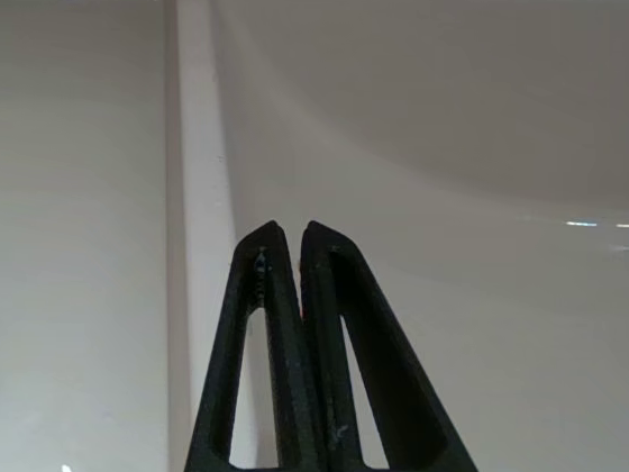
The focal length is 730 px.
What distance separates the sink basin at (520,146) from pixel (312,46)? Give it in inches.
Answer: 5.4in
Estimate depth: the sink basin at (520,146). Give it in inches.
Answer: 17.6in
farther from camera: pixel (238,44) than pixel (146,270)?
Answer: yep
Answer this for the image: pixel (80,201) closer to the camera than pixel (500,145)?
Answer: yep
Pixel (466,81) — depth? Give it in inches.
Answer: 17.0in
